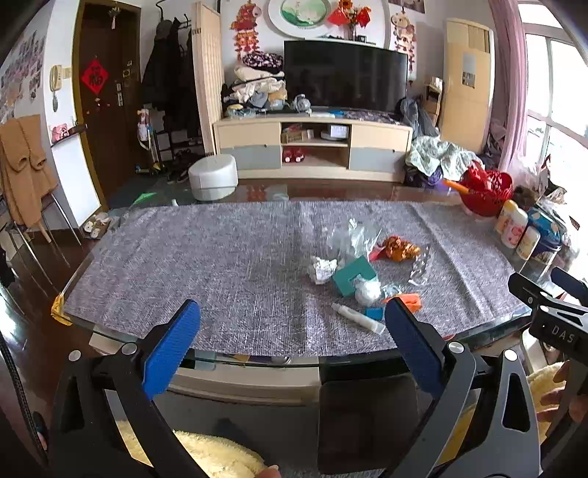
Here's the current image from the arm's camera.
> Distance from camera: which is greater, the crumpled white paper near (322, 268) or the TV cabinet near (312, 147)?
the TV cabinet
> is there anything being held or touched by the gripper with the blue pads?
no, nothing
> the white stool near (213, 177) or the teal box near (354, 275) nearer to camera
the teal box
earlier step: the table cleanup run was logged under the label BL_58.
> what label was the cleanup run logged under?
BL_58
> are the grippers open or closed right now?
open
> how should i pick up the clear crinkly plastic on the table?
pinch a raised fold gently and lift slowly, since it's thin and flimsy.
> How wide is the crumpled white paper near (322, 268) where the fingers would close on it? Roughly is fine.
4 cm
